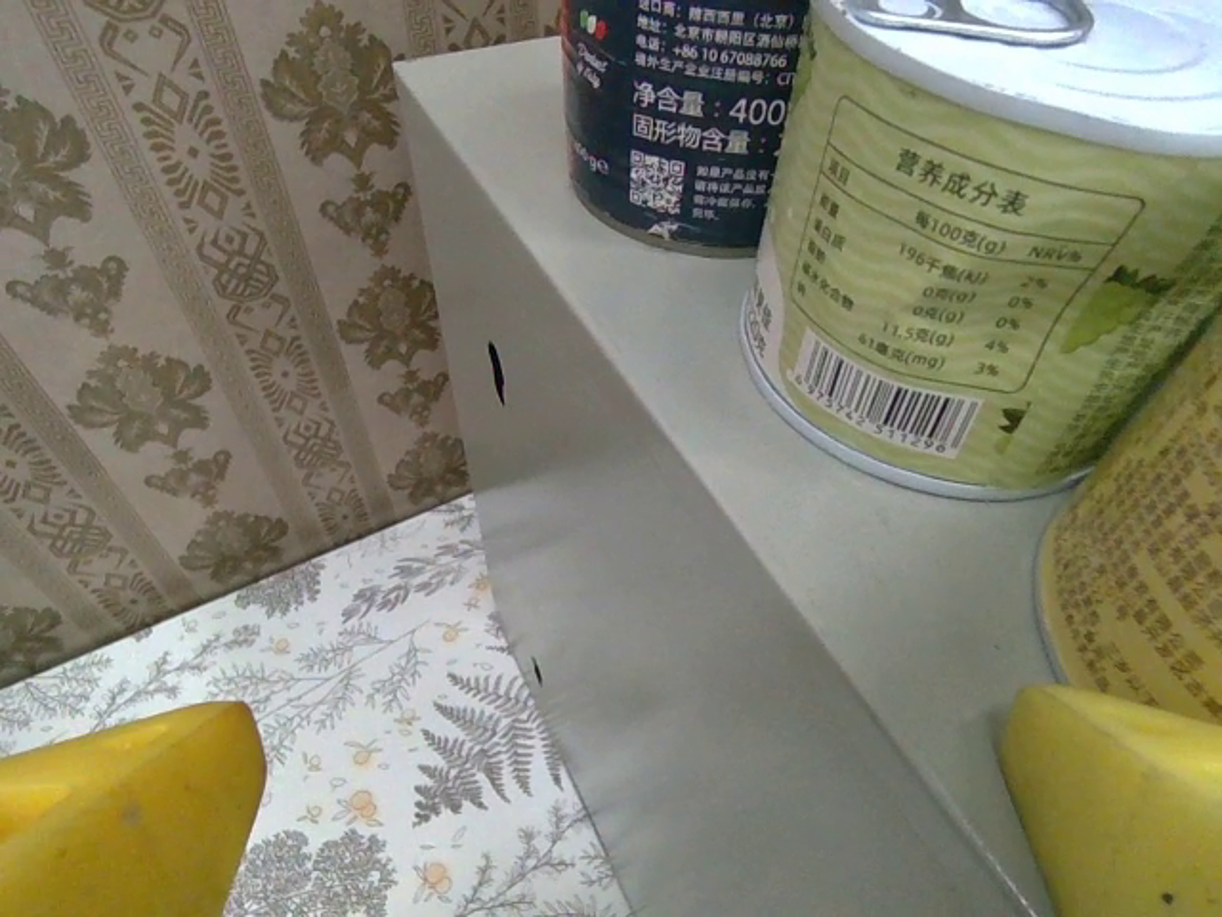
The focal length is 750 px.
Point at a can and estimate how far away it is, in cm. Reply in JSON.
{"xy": [990, 243], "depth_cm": 8.9}
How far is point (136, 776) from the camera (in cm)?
7.3
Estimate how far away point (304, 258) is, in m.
0.39
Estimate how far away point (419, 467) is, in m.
0.54
